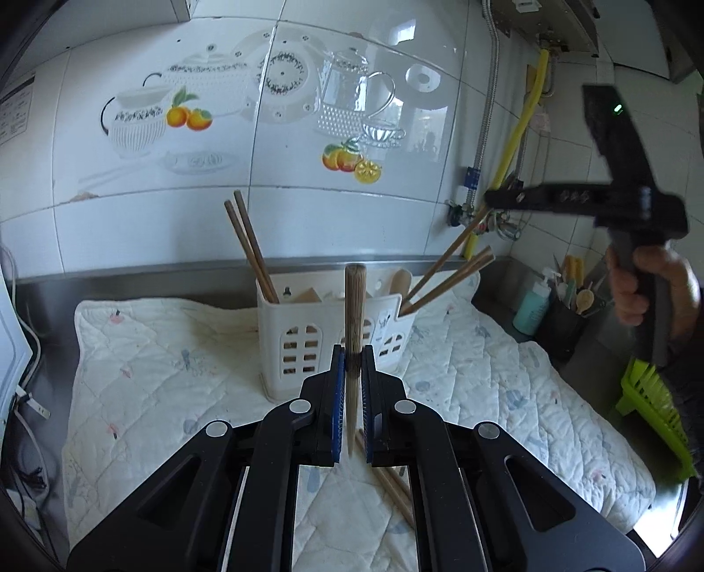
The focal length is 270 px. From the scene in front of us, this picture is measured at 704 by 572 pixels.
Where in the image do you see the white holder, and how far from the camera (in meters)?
[308,339], 0.268 meters

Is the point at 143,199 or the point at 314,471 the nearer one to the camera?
the point at 314,471

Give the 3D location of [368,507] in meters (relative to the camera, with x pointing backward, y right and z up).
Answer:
(-0.197, 0.013, -0.215)

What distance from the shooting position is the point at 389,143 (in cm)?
38.6

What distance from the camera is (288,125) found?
0.313 metres

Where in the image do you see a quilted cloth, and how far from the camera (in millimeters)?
(153, 365), 285 millimeters

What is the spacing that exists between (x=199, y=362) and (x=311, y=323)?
196mm

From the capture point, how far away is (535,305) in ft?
1.690

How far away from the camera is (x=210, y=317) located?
13.71 inches

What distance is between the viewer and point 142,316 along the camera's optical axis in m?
0.299

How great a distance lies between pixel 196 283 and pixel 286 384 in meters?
0.191

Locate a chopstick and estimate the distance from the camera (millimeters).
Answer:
[354, 308], 112 millimeters

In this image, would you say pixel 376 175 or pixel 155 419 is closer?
pixel 155 419

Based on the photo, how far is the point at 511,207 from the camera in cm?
19.5

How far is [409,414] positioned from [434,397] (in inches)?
12.13

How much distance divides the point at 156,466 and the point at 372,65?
1.896 feet

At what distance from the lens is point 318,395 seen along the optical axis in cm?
9.0

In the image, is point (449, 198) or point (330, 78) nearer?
point (330, 78)

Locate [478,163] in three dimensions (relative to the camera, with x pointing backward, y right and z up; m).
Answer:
(-0.429, 0.230, 0.223)

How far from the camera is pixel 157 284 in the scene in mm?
308
